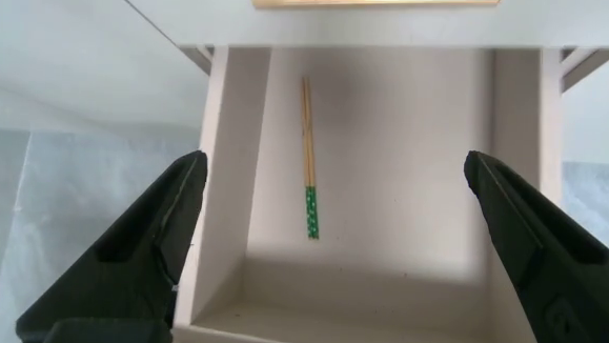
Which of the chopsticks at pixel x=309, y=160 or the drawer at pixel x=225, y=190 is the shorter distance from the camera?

the drawer

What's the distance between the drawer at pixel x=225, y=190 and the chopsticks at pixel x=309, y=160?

13.8 centimeters

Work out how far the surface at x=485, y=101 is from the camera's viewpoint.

45.2 centimeters

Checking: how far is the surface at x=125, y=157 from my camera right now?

95.4 centimeters

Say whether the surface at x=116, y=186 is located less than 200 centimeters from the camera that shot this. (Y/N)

Y

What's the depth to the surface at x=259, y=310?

43.7 centimeters

